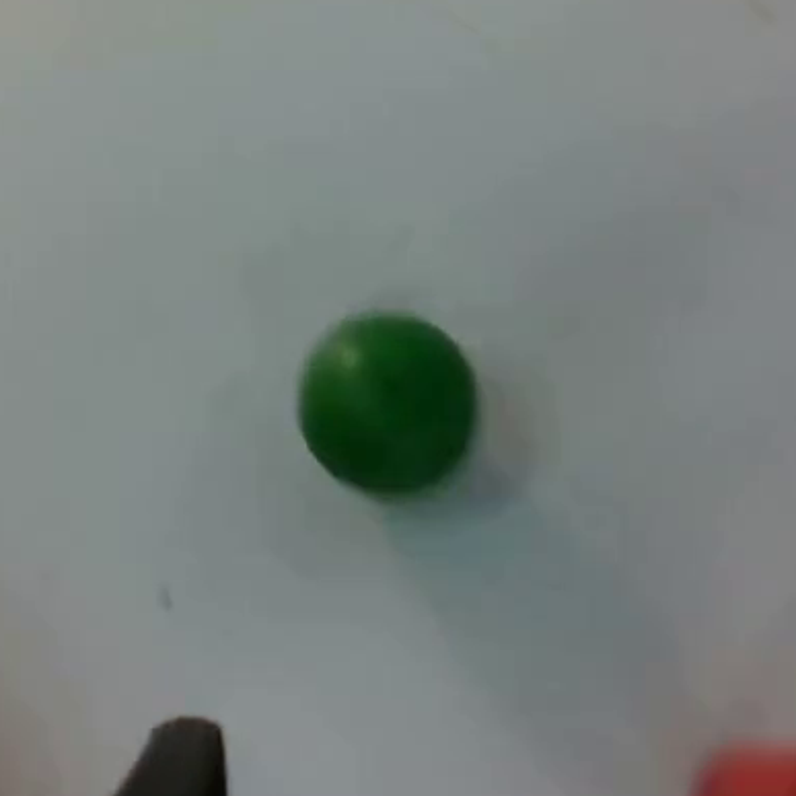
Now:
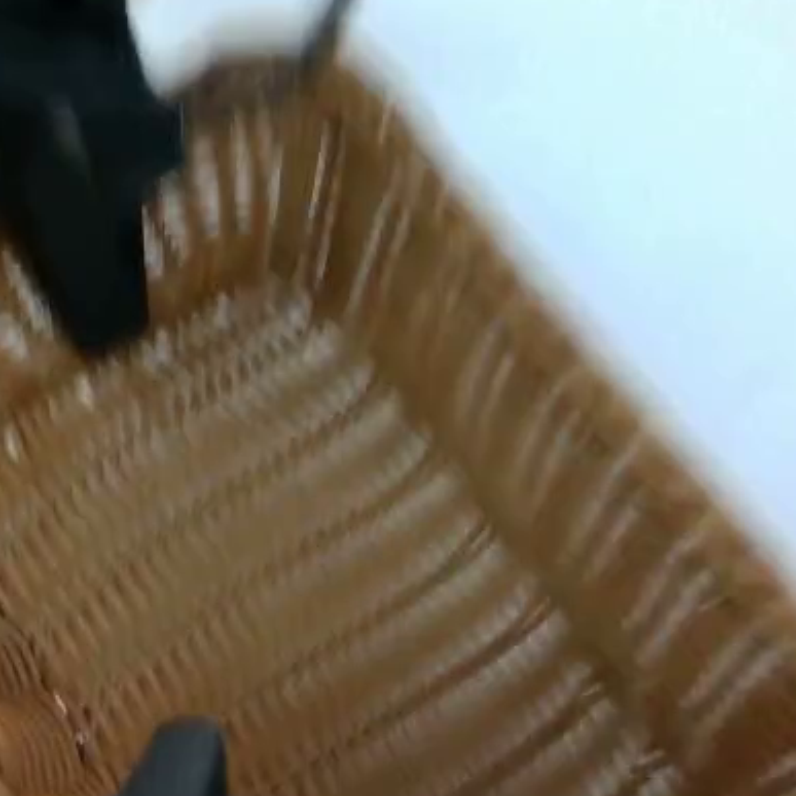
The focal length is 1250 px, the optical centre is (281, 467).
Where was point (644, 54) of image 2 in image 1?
out of view
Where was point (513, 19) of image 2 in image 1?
out of view
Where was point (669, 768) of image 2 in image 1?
out of view
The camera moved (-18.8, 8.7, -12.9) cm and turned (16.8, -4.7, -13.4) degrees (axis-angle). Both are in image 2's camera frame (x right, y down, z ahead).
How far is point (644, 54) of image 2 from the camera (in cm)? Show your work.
Match in image 1: out of view, so can't triangulate
Depth ≈ 55.1 cm
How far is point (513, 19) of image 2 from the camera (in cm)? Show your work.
Match in image 1: out of view, so can't triangulate
Depth ≈ 55.6 cm
